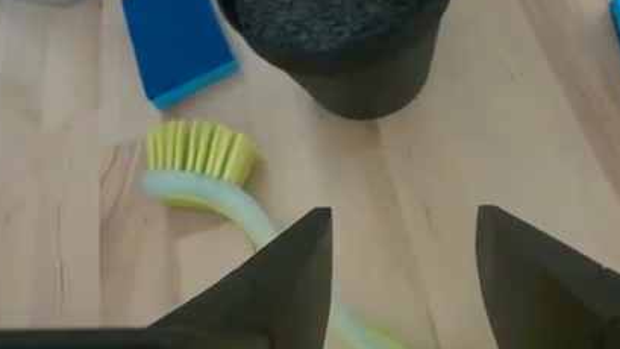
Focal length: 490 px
the depth at the surface at (526, 114), in cm? -> 27.2 cm
Is the surface at (388, 154) more distant from the camera than 50 cm? -> no
the depth at the surface at (11, 9), in cm? -> 43.5 cm
Estimate the depth separation of the surface at (58, 150) relative to the surface at (367, 213). [cm] -> 8.2 cm
Calculate the distance from the surface at (388, 154) to the surface at (58, 150). [cm] -> 23.3 cm
Camera distance of the surface at (429, 337), in cm? -> 24.5 cm
Can you tell how far the surface at (396, 120) is from the camera, in cm? -> 29.4 cm
